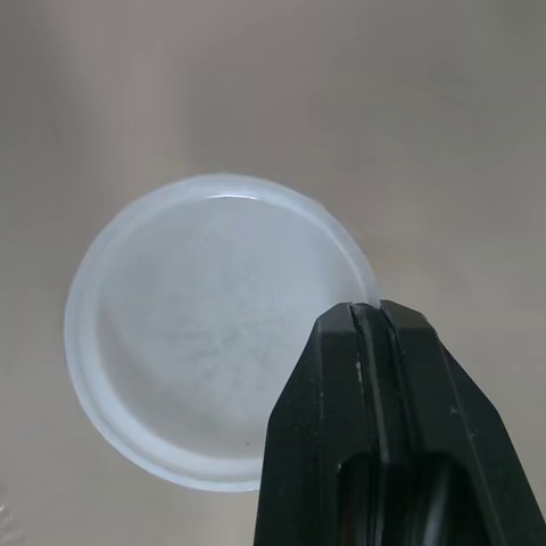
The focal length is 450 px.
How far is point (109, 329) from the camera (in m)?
0.095
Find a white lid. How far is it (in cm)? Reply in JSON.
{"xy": [201, 290], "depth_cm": 10.1}
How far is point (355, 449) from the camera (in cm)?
5.3
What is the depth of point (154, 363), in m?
0.098
